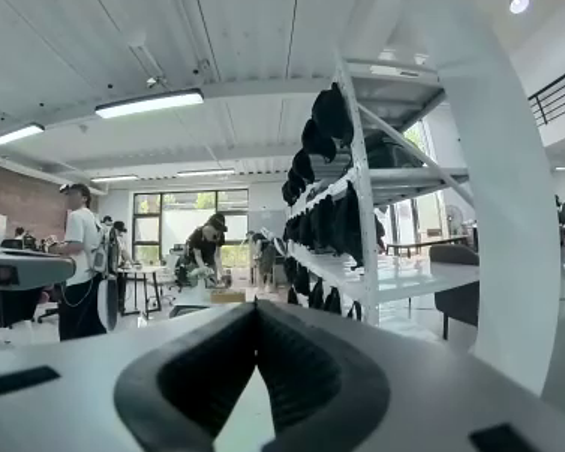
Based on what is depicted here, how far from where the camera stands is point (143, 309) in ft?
10.539

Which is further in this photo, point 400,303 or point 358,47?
point 400,303

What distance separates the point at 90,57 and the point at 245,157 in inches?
112.18

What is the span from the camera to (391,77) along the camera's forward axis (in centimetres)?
79.5

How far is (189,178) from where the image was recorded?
437.5 centimetres

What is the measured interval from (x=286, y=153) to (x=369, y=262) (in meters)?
3.572

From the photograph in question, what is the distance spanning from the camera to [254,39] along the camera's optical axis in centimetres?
153.0

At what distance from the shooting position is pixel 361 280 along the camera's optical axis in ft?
2.966

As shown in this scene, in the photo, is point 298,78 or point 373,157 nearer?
point 373,157

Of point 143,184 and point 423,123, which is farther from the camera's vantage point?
point 423,123

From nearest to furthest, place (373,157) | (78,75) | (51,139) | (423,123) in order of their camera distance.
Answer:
(373,157), (78,75), (51,139), (423,123)

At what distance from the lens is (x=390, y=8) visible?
1028 millimetres

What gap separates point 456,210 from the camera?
225.25 inches

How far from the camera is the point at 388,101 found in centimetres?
98.6

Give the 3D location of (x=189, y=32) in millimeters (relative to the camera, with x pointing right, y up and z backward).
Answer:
(-738, 1575, -1334)

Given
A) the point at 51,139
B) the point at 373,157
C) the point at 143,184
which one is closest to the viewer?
the point at 373,157

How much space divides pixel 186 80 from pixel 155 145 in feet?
6.447

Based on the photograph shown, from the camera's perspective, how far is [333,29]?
146.1 cm

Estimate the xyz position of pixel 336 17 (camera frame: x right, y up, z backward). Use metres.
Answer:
(0.480, 1.631, -1.330)

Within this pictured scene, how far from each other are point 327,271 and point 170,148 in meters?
3.716

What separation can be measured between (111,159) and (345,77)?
15.349ft

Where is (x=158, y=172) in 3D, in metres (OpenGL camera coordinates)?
(-2.525, 1.037, -4.069)

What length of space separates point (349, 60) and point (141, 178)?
4766 mm
